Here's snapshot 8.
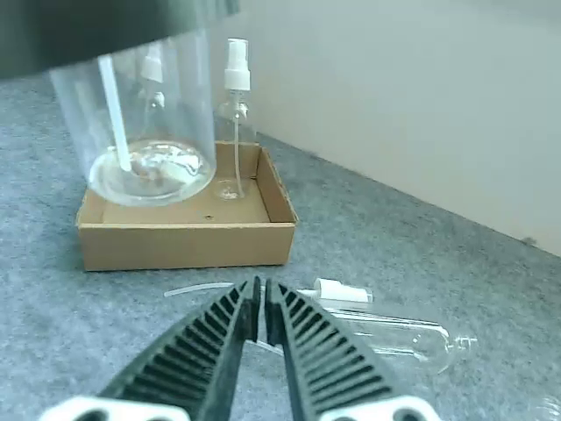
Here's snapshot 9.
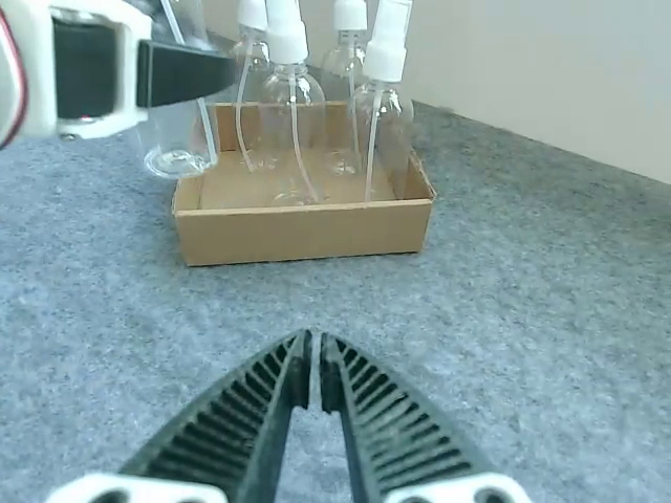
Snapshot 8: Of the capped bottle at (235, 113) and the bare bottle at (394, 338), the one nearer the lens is the bare bottle.
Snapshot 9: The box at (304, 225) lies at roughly 0.280 metres from the camera.
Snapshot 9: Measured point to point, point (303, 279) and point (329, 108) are 0.140 metres apart.
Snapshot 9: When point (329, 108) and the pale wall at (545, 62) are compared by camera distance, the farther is the pale wall at (545, 62).
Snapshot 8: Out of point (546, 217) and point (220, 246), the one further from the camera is point (546, 217).
